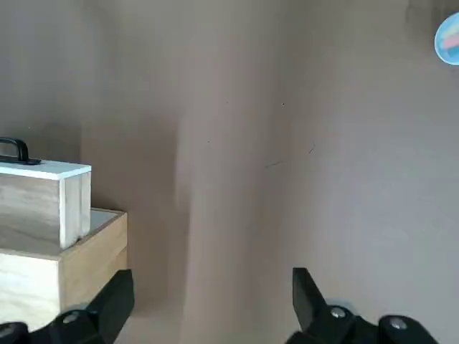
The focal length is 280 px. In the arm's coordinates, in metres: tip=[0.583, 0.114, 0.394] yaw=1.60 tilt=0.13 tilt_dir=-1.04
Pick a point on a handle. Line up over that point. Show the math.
Handle: pixel (23, 159)
Where the gripper would land: (248, 166)
Gap right in the picture ≈ -0.330 m
Gap up in the picture ≈ 0.033 m
Picture right, in the arm's axes = (cos(yaw), sin(yaw)) = (cos(1.60), sin(1.60)) = (-0.029, 1.000)
Picture up, in the arm's axes = (-sin(yaw), cos(yaw)) = (-1.000, -0.029)
Move = gap right · picture right + gap up · picture up = -0.330 · (-0.029, 1.000) + 0.033 · (-1.000, -0.029) = (-0.023, -0.331) m
New position = tip + move = (0.583, 0.114) + (-0.023, -0.331) = (0.560, -0.217) m
Distance to move = √((-0.023)² + (-0.331)²) = 0.332 m
Lined up already (within 0.02 m)? 0.332 ≥ 0.02, so no
